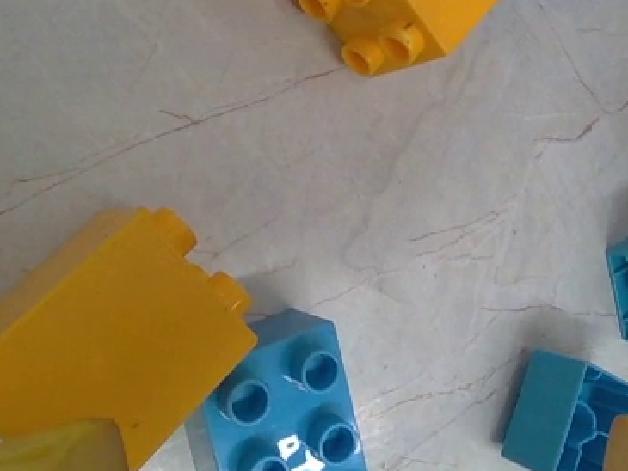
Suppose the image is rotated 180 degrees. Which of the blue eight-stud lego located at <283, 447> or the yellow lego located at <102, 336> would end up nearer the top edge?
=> the blue eight-stud lego
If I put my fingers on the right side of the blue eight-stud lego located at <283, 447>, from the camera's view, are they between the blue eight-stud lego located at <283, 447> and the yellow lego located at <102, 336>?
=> no
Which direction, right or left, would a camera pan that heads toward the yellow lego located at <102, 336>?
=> left
